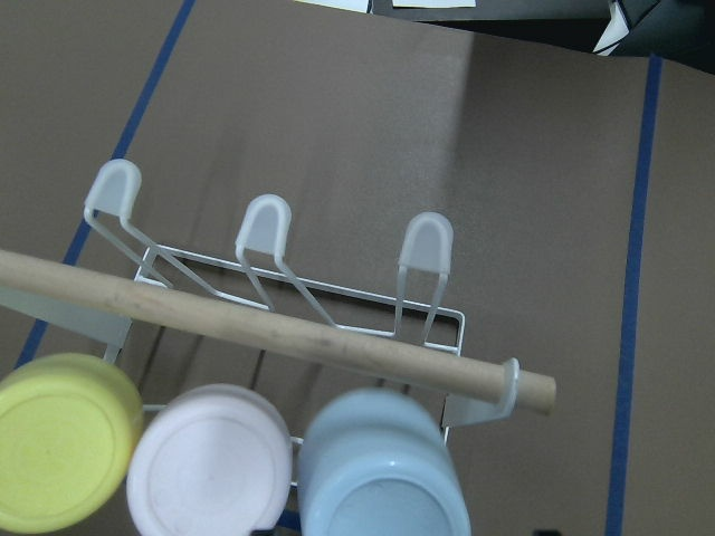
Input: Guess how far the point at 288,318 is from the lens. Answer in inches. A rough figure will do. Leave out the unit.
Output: 7
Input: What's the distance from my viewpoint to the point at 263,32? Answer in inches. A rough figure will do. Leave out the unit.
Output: 18
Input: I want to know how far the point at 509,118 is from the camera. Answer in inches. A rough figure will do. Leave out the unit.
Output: 16
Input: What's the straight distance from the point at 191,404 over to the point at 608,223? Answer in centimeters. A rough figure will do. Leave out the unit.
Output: 32
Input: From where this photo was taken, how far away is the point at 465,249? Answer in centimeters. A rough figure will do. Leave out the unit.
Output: 38
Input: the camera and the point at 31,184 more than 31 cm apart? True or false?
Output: true
